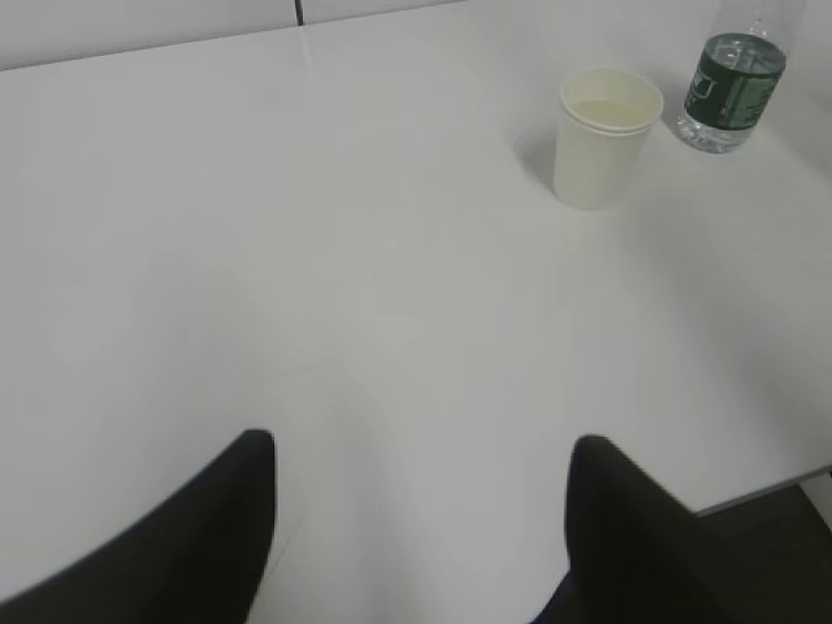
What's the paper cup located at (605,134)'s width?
I'd say 0.059 meters.
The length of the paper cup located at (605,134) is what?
Best guess, 0.101 meters.
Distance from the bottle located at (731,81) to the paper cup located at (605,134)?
About 0.133 meters apart.
